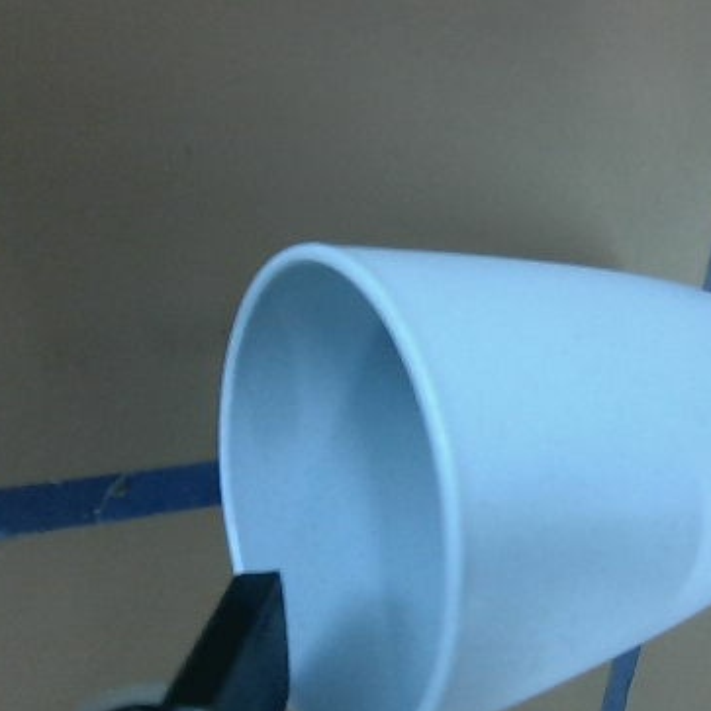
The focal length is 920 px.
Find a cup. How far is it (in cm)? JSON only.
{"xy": [500, 467], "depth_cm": 11.7}
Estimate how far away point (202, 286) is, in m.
0.161
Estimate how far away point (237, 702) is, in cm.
11.9
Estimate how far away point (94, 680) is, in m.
0.181
